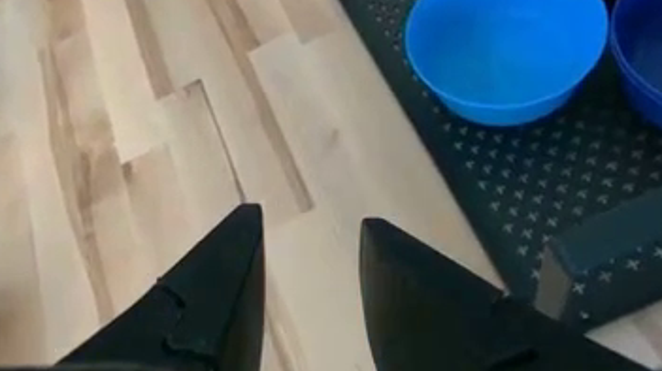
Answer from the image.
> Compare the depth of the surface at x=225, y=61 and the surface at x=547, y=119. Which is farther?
surface at x=225, y=61
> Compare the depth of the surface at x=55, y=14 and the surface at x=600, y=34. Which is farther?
surface at x=55, y=14
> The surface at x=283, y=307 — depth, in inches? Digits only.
16
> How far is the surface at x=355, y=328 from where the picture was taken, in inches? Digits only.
15
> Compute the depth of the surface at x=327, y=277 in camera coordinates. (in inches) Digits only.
16
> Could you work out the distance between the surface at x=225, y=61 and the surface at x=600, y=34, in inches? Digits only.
11
